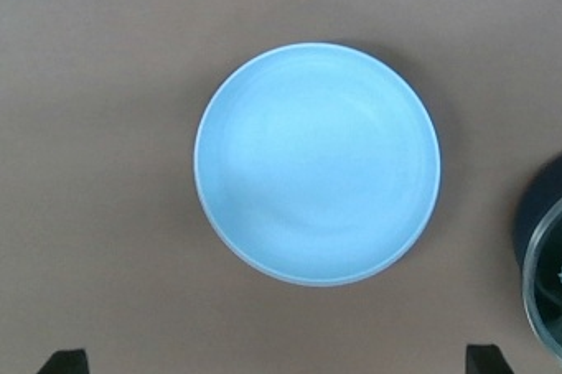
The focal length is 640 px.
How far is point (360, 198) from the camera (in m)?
0.537
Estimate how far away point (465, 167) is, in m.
0.522
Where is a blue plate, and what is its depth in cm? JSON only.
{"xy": [318, 157], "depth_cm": 53.5}
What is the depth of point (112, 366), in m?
0.602
